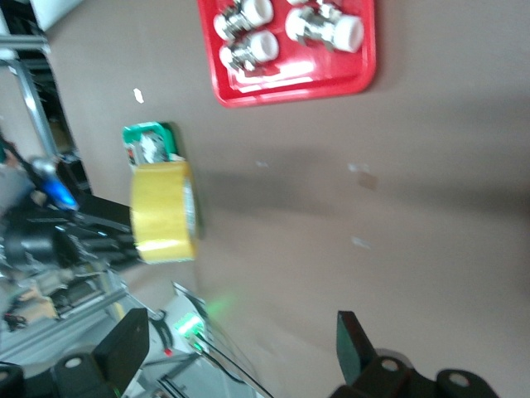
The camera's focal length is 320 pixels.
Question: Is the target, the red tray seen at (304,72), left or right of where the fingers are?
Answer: For alignment with the red tray seen at (304,72), the direction of travel is right.

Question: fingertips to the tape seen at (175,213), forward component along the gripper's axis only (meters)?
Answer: Only counting the approach direction, the tape seen at (175,213) is forward of the fingertip plane by 0.204 m.

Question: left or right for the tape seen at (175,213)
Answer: To reach the tape seen at (175,213), the hand has to go left.

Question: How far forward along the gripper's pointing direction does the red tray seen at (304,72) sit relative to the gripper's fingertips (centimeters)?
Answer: Looking down the gripper's axis, the fingertips are behind the red tray seen at (304,72) by 36.7 cm.

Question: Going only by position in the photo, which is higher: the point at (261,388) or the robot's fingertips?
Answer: In the photo, the robot's fingertips appear higher than the point at (261,388).

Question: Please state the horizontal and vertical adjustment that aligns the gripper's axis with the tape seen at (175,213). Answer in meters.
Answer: To line the gripper up with the tape seen at (175,213) in its own frame, it should move 0.091 m to the left and 0.021 m up.

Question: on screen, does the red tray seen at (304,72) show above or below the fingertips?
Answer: In the picture, the red tray seen at (304,72) is above the fingertips.

